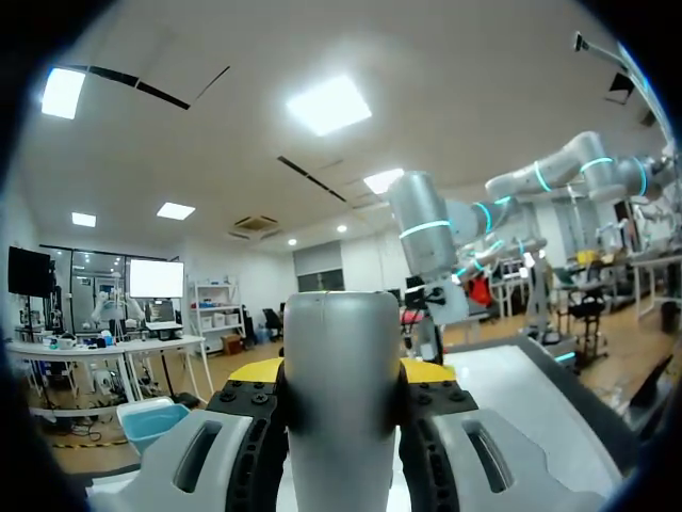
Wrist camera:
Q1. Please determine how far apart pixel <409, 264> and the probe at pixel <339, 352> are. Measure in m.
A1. 0.34 m

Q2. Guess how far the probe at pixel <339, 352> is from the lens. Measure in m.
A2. 0.07 m

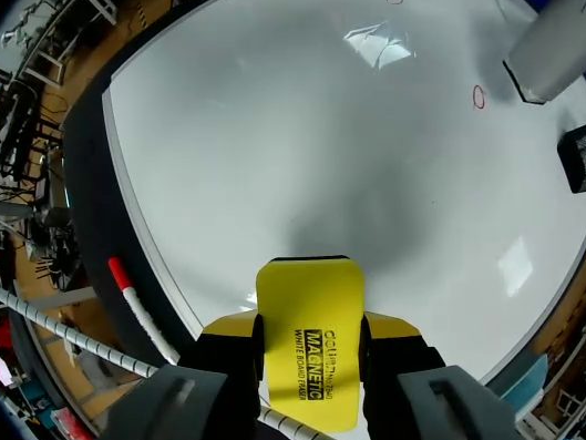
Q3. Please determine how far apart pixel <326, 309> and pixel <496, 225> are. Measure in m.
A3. 0.18 m

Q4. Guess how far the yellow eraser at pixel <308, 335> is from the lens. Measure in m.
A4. 0.10 m

